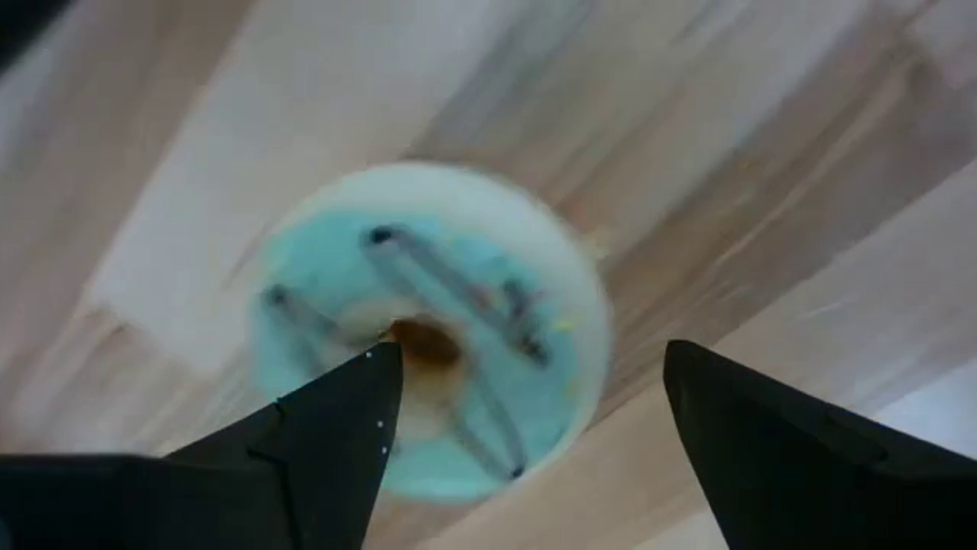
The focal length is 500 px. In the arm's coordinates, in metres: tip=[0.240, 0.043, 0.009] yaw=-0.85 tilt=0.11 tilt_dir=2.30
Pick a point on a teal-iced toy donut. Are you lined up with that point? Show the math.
Teal-iced toy donut: pixel (435, 330)
Going straight down, the gripper lands at: (537, 366)
Error right in the image ≈ -0.021 m
Error up in the image ≈ 0.009 m
Image right, in the arm's axes = (cos(yaw), sin(yaw)) = (cos(-0.85), sin(-0.85)) = (0.660, -0.751)
Image up, in the arm's axes = (-sin(yaw), cos(yaw)) = (0.751, 0.660)
Move = error right × image right + error up × image up = -0.021 × (0.660, -0.751) + 0.009 × (0.751, 0.660) = (-0.007, 0.022) m
New position = tip + move = (0.240, 0.043) + (-0.007, 0.022) = (0.233, 0.065) m
Length of the move = √((-0.007)² + 0.022²) = 0.023 m
Lined up (within 0.02 m)? 0.023 ≥ 0.02, so no
